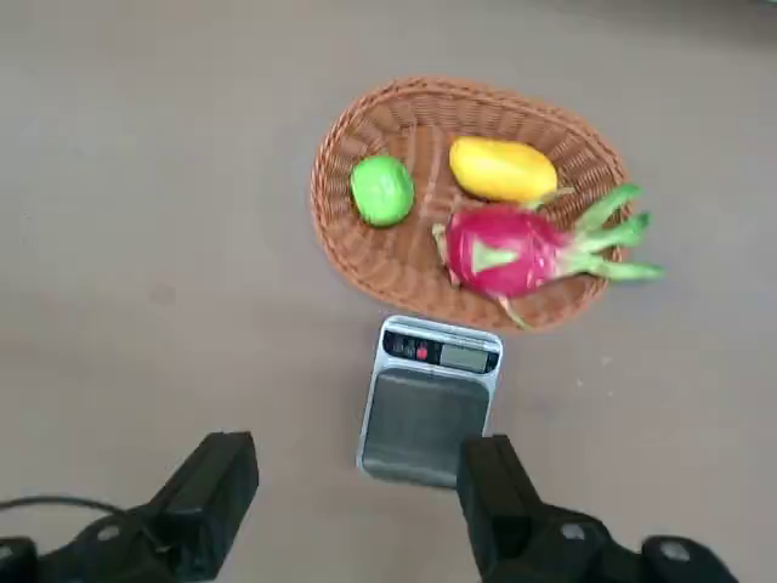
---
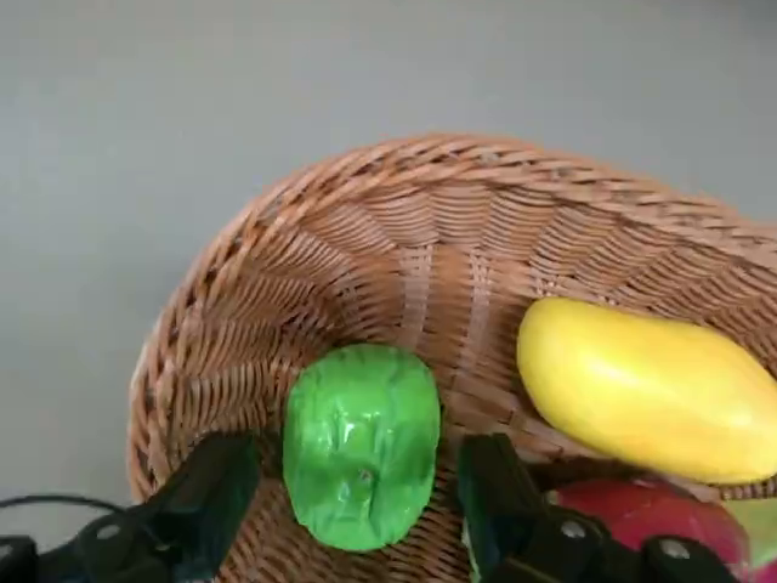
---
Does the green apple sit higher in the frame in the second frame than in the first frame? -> no
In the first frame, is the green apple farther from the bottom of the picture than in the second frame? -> yes
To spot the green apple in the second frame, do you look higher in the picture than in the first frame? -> no
